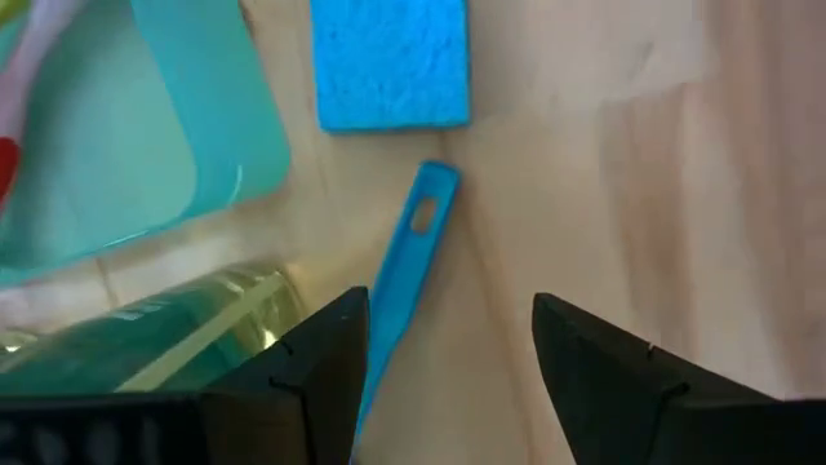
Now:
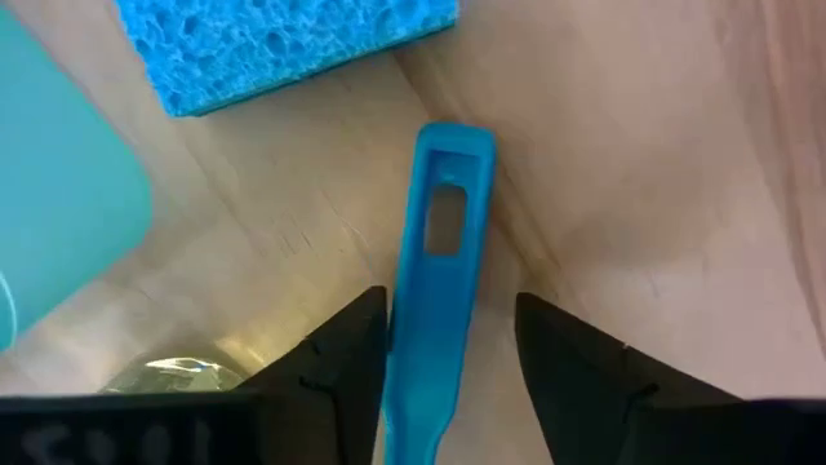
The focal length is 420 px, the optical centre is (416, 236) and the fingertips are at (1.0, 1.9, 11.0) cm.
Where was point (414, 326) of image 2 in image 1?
[391, 275]
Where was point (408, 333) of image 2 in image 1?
[386, 279]
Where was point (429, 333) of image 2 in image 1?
[398, 280]
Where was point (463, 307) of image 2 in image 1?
[423, 266]
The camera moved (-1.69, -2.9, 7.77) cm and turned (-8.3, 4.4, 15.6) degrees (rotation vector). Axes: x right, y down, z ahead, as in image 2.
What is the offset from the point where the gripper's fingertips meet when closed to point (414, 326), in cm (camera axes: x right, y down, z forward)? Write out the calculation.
In image 1: (391, 275)
Lens distortion: small
Without the rotation = (391, 275) rotated by (8.3, -4.4, -15.6) degrees = (362, 224)
Parallax in y = 224 - 326 = -102 px
Pixels from centre = 224 - 236 = -12 px
Depth = (focal length * move down - pixels from centre * move ahead) / parallax = (420 * (-2.9) - (-12) * 7.77) / (-102) = (-1218 - (-93.24)) / (-102) = -1124.76 / (-102) = 11.0 cm
Right of the camera = (x - centre x) * depth / focal length = (414 - 416) * 11.0 / 420 = -0.1 cm
Down from the camera = (y - centre y) * depth / focal length = (326 - 236) * 11.0 / 420 = 2.4 cm
From the fingertips = (right, down, depth) - fingertips = (-0.1, 2.4, 11.0) - (1.0, 1.9, 11.0) = (-1.1, 0.5, 0.0) cm
Between the fingers? yes
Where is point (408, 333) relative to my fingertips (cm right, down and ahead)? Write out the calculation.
In image 1: (386, 279)
Lens distortion: small
Without the rotation = (386, 279) rotated by (8.3, -4.4, -15.6) degrees = (358, 230)
Parallax in y = 230 - 333 = -103 px
Pixels from centre = 230 - 236 = -6 px
Depth = (focal length * move down - pixels from centre * move ahead) / parallax = (420 * (-2.9) - (-6) * 7.77) / (-103) = (-1218 - (-46.62)) / (-103) = -1171.38 / (-103) = 11.4 cm
Right of the camera = (x - centre x) * depth / focal length = (408 - 416) * 11.4 / 420 = -0.2 cm
Down from the camera = (y - centre y) * depth / focal length = (333 - 236) * 11.4 / 420 = 2.6 cm
From the fingertips = (right, down, depth) - fingertips = (-0.2, 2.6, 11.4) - (1.0, 1.9, 11.0) = (-1.2, 0.7, 0.4) cm
Between the fingers? yes
